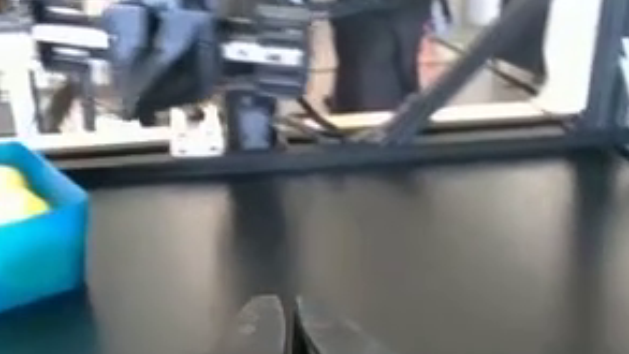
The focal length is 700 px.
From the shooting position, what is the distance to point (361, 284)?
0.470 m

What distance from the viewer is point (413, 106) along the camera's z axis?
700mm

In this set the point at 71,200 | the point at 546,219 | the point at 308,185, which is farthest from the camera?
the point at 308,185

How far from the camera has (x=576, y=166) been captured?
26.51 inches

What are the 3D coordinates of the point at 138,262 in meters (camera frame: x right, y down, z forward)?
(-0.129, 0.063, 0.495)

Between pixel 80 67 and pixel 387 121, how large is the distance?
34.9 centimetres

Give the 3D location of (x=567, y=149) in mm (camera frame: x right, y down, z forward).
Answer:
(244, -26, 714)

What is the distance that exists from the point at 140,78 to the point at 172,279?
0.154m

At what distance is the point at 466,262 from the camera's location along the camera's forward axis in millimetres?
497

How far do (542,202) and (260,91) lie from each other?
0.273 metres

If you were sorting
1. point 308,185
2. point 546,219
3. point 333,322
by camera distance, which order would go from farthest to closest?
1. point 308,185
2. point 546,219
3. point 333,322

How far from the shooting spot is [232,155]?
66.9 cm

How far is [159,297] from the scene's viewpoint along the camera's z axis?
44.9 cm

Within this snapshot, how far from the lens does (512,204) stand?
0.590 metres

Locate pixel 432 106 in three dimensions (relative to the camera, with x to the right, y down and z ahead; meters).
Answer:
(0.112, -0.068, 0.699)

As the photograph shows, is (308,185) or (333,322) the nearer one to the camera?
(333,322)

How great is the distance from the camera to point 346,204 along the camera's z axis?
59.1 centimetres

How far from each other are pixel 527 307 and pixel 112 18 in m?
0.308

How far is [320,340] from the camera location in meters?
0.087

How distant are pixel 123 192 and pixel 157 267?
15.4cm

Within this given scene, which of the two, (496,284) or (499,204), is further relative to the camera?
(499,204)

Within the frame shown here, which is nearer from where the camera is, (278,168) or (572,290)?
(572,290)

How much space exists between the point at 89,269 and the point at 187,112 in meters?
0.304
